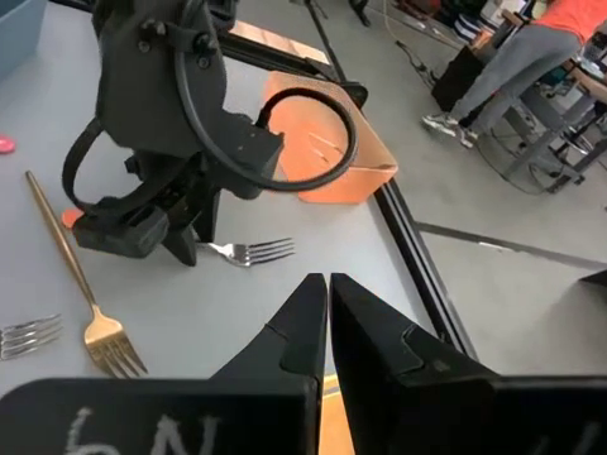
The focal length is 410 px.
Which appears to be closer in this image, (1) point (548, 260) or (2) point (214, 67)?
(2) point (214, 67)

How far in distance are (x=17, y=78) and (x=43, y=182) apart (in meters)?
0.148

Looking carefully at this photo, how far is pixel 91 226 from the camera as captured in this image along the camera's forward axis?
0.875 feet

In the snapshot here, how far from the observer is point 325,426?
315mm

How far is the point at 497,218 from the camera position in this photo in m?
2.637

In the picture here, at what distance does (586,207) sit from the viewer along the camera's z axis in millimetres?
3424

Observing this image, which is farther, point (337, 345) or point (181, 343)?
point (181, 343)

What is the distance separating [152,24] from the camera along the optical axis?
186 millimetres

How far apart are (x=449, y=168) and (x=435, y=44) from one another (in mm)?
2496

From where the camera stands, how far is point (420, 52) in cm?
424.3

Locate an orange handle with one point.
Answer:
(71, 218)

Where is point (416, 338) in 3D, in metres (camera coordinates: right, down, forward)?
(0.019, 0.019, 0.071)

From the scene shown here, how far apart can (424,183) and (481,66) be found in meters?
1.345

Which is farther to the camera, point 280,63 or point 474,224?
point 474,224

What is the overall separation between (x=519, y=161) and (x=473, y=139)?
0.374 metres

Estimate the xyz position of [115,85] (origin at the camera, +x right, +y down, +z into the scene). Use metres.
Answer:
(-0.085, -0.065, 0.184)

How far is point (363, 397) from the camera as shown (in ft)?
0.256

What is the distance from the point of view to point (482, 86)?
9.674 feet
